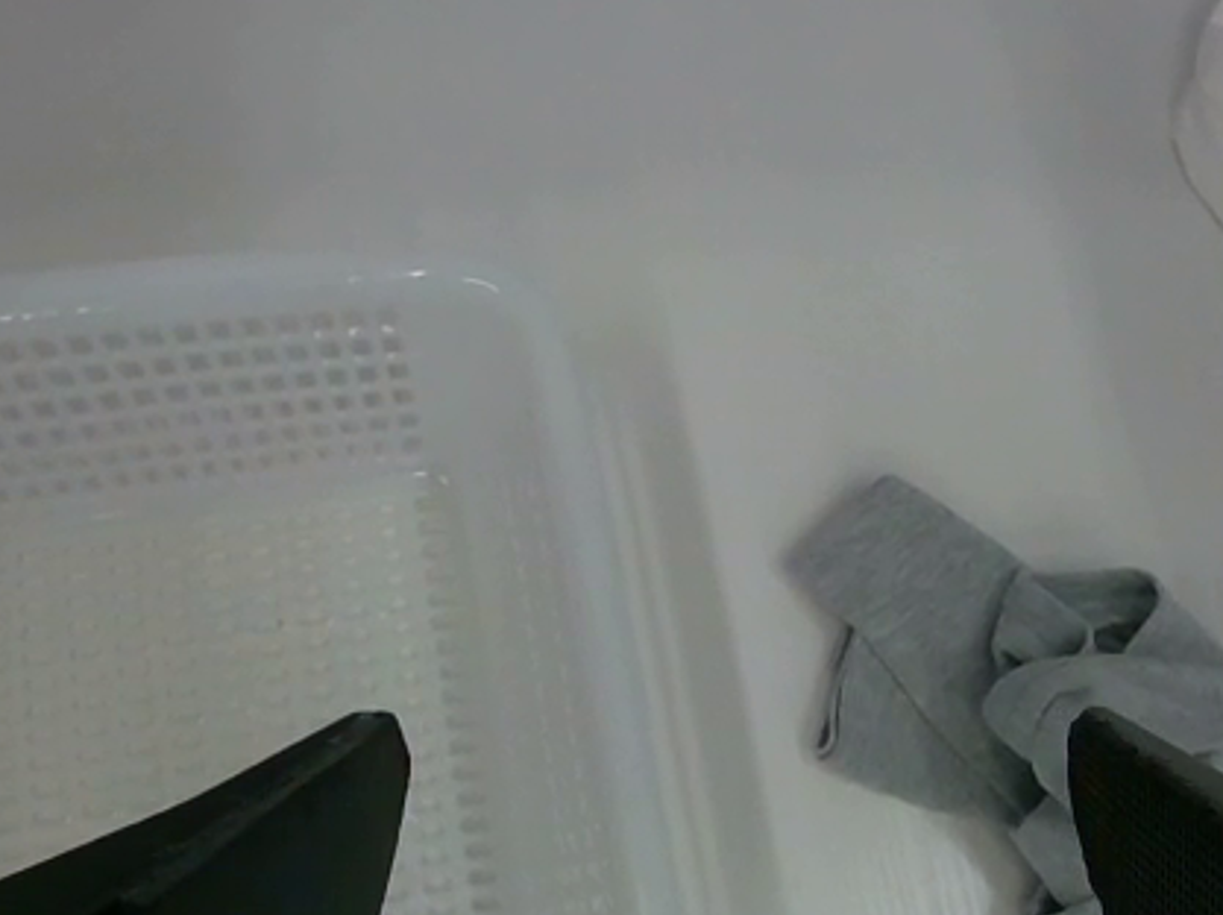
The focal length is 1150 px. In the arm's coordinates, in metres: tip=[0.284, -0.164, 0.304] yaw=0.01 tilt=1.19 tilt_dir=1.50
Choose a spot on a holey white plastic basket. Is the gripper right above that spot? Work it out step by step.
Holey white plastic basket: at (112, 529)
Spot straight below the gripper: (616, 856)
Gap right in the picture: about -0.182 m
Gap up in the picture: about 0.122 m
Picture right, in the arm's axes = (cos(yaw), sin(yaw)) = (cos(0.01), sin(0.01)) = (1.000, 0.010)
Picture up, in the arm's axes = (-sin(yaw), cos(yaw)) = (-0.010, 1.000)
Move = gap right * picture right + gap up * picture up = -0.182 * (1.000, 0.010) + 0.122 * (-0.010, 1.000) = (-0.183, 0.120) m
Goal = tip + move = (0.284, -0.164) + (-0.183, 0.120) = (0.101, -0.044) m
Distance to move = sqrt((-0.183)^2 + 0.120^2) = 0.219 m
Lined up (within 0.02 m)? 0.219 >= 0.02, so no
